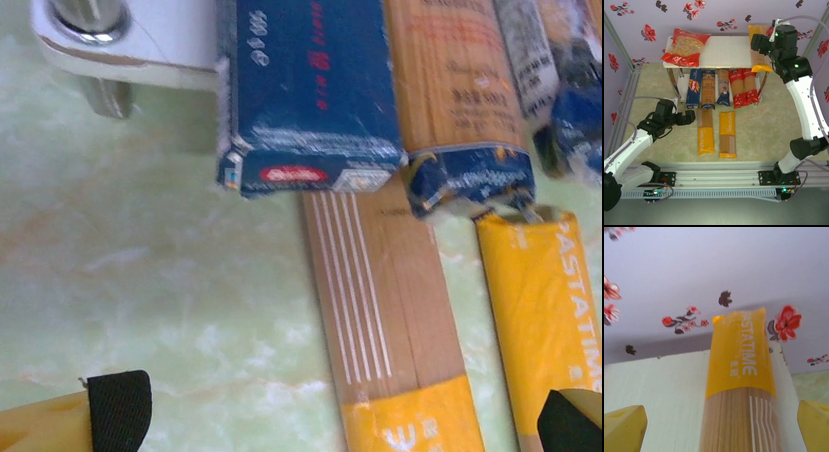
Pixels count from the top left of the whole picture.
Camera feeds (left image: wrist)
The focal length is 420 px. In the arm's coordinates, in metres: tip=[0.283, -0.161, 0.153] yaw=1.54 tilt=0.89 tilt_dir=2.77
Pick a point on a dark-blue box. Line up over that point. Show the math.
Dark-blue box: at (307, 95)
Going straight down, the gripper lands at: (242, 384)
Offset right in the image ≈ -0.002 m
Offset up in the image ≈ 0.103 m
Image right, in the arm's axes = (cos(yaw), sin(yaw)) = (cos(1.54), sin(1.54)) = (0.031, 1.000)
Image up, in the arm's axes = (-sin(yaw), cos(yaw)) = (-1.000, 0.031)
Move = offset right · image right + offset up · image up = -0.002 · (0.031, 1.000) + 0.103 · (-1.000, 0.031) = (-0.103, 0.001) m
New position = tip + move = (0.283, -0.161) + (-0.103, 0.001) = (0.180, -0.160) m
Distance to move = √((-0.103)² + 0.001²) = 0.103 m
Lined up already (within 0.02 m)? 0.103 ≥ 0.02, so no
